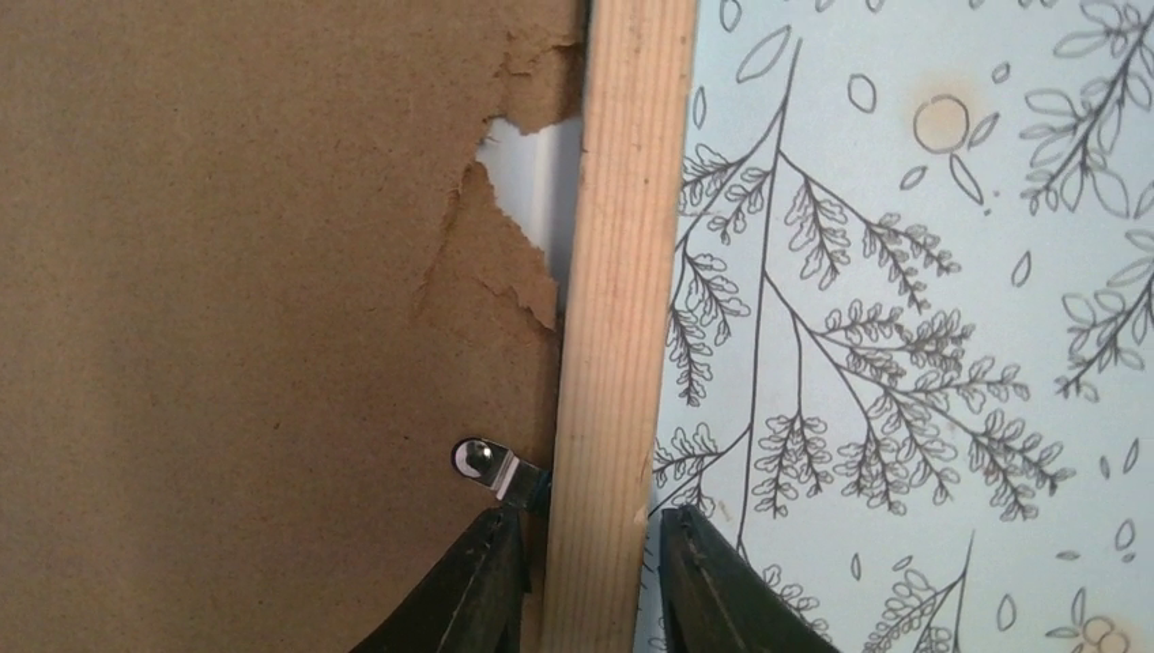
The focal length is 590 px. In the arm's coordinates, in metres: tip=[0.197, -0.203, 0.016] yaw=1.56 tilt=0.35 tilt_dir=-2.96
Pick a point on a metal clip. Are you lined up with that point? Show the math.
Metal clip: at (486, 463)
Spot straight below the gripper: (591, 535)
Gap right in the image ≈ -0.018 m
Gap up in the image ≈ 0.010 m
Image right, in the arm's axes = (cos(yaw), sin(yaw)) = (cos(1.56), sin(1.56)) = (0.011, 1.000)
Image up, in the arm's axes = (-sin(yaw), cos(yaw)) = (-1.000, 0.011)
Move = gap right * image right + gap up * image up = -0.018 * (0.011, 1.000) + 0.010 * (-1.000, 0.011) = (-0.010, -0.018) m
New position = tip + move = (0.197, -0.203) + (-0.010, -0.018) = (0.187, -0.221) m
Length of the move = sqrt((-0.010)^2 + (-0.018)^2) = 0.021 m
Lined up (within 0.02 m)? 0.021 >= 0.02, so no
